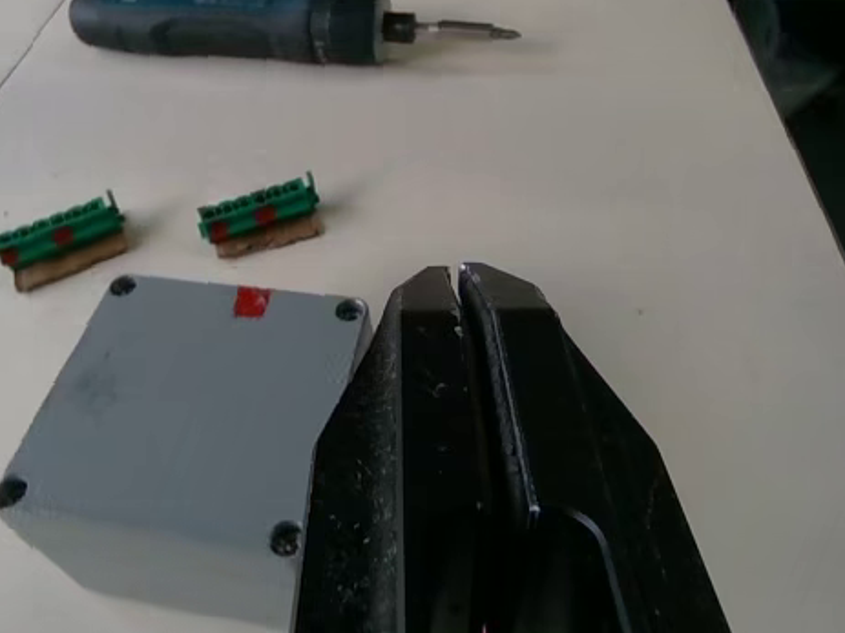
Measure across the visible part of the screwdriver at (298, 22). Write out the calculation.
True size ≈ 23.5 cm
Endpoints: (69, 13), (514, 31)
Size in pixels = √((514 - 69)² + (31 - 13)²) = 445 px
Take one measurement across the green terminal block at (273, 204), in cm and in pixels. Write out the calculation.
True size ≈ 4.7 cm
Endpoints: (200, 228), (314, 191)
Size in pixels = √((314 - 200)² + (228 - 191)²) = 120 px
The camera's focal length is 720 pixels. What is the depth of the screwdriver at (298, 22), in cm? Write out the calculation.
Distance = focal length × true size / size in pixels = 720 × 23.5 / 445 = 38.0 cm
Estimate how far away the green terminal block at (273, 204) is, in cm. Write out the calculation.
Distance = focal length × true size / size in pixels = 720 × 4.7 / 120 = 28.2 cm
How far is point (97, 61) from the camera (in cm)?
39.0
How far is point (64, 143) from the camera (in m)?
0.342
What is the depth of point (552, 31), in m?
0.383
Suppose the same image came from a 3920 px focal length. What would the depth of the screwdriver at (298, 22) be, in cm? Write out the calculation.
Distance = focal length × true size / size in pixels = 3920 × 23.5 / 445 = 207.0 cm
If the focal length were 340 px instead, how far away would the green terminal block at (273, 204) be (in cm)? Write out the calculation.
Distance = focal length × true size / size in pixels = 340 × 4.7 / 120 = 13.3 cm
